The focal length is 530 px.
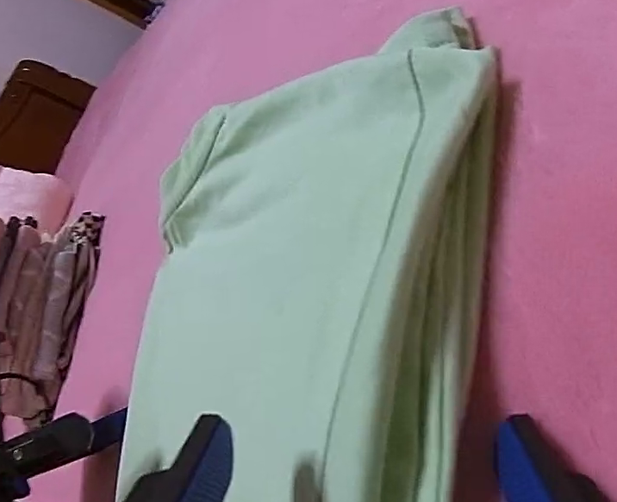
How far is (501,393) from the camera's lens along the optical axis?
10.1cm

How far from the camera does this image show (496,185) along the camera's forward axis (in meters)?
0.122

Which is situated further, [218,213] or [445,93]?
[218,213]

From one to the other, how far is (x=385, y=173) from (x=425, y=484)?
0.280ft

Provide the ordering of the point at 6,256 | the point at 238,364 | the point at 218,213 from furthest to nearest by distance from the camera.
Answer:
the point at 6,256 → the point at 218,213 → the point at 238,364

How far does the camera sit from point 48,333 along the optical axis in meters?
0.570

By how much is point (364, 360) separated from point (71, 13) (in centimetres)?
265.1

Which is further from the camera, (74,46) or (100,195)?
(74,46)

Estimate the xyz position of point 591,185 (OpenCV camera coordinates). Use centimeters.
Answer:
(6.0, -1.5, 10.0)

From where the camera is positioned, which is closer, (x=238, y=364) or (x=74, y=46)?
(x=238, y=364)

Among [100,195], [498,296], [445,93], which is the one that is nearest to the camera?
[498,296]

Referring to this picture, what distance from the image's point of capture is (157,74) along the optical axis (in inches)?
33.49

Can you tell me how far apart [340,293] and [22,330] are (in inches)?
21.63

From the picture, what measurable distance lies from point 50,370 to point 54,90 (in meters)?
1.712

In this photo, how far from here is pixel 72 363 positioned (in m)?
0.541

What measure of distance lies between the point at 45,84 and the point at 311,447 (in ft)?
7.121

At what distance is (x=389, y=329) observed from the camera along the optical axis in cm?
11.2

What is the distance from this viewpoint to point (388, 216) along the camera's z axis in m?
0.136

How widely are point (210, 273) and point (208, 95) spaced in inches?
10.12

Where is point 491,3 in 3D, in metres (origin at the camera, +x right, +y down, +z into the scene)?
(0.058, -0.082, 0.151)

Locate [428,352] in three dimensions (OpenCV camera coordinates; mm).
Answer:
(26, 22, 113)

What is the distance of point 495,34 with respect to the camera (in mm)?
143

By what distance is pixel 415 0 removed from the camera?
195 millimetres
